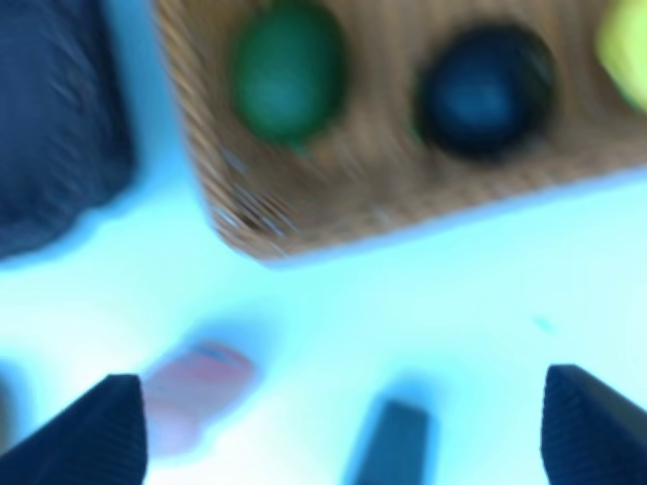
(1) Quick one: lateral offset from the jaws to the pink bottle at 197,388? Answer in m.
Solution: Left 0.068 meters
(2) Robot, how far forward along the gripper's axis is the pink bottle at 197,388 from your fingertips? Answer in m.
Solution: 0.162 meters
(3) Please report the left/right offset of the green fruit at 288,76 from the gripper. Answer in m.
Solution: Left 0.019 meters
(4) Find the depth of the green fruit at 288,76. Answer in m.
Solution: 0.272 meters
